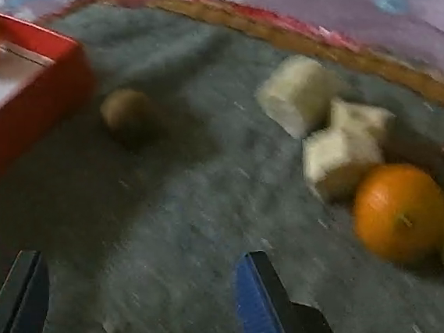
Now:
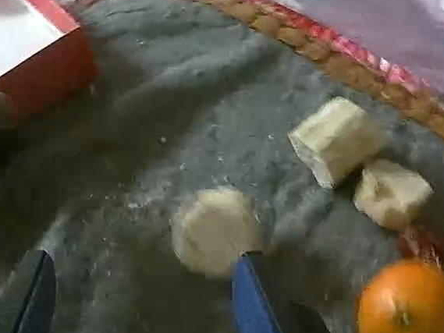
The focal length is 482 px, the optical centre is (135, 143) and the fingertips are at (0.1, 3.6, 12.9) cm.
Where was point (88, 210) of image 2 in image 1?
[88, 200]
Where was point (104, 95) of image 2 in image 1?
[84, 100]
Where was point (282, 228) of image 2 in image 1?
[266, 175]
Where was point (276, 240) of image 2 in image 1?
[264, 185]
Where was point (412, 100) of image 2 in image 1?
[356, 57]
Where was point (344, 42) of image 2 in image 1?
[285, 20]
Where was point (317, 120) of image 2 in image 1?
[279, 77]
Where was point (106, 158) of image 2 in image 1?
[95, 152]
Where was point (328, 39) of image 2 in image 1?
[271, 20]
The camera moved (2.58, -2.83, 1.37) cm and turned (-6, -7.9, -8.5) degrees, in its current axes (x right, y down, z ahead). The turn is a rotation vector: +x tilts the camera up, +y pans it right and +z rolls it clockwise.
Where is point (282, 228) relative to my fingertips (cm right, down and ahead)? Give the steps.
Match in image 1: (266, 175)
Lens distortion: small
Without the rotation = (266, 175) rotated by (6, 7.9, 8.5) degrees = (337, 150)
Parallax in y = 150 - 228 = -78 px
Pixels from centre = 150 - 143 = 7 px
Depth = (focal length * move down - pixels from centre * move ahead) / parallax = (482 * (-2.83) - 7 * 1.37) / (-78) = (-1364.06 - 9.59) / (-78) = -1373.65 / (-78) = 17.6 cm
Right of the camera ≈ 5.6 cm
Down from the camera ≈ 3.3 cm
Offset = (right, down, depth) - fingertips = (5.6, 3.3, 17.6) - (0.1, 3.6, 12.9) = (5.5, -0.3, 4.7) cm
Between the fingers? no
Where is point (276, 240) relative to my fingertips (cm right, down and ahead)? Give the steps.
Match in image 1: (264, 185)
Lens distortion: small
Without the rotation = (264, 185) rotated by (6, 7.9, 8.5) degrees = (333, 160)
Parallax in y = 160 - 240 = -80 px
Pixels from centre = 160 - 143 = 17 px
Depth = (focal length * move down - pixels from centre * move ahead) / parallax = (482 * (-2.83) - 17 * 1.37) / (-80) = (-1364.06 - 23.29) / (-80) = -1387.35 / (-80) = 17.3 cm
Right of the camera ≈ 5.3 cm
Down from the camera ≈ 3.6 cm
Offset = (right, down, depth) - fingertips = (5.3, 3.6, 17.3) - (0.1, 3.6, 12.9) = (5.2, 0.0, 4.4) cm
Between the fingers? no
